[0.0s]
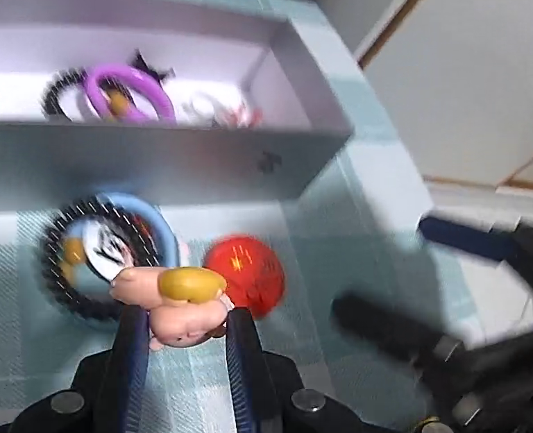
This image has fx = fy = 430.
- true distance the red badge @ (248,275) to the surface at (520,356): 128 mm.
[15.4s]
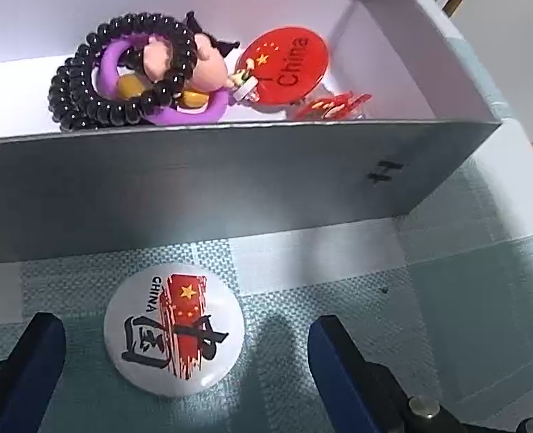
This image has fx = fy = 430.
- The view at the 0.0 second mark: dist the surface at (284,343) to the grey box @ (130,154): 114 mm.
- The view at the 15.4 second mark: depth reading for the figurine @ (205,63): 147 mm.
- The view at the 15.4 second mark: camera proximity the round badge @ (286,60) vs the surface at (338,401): The surface at (338,401).
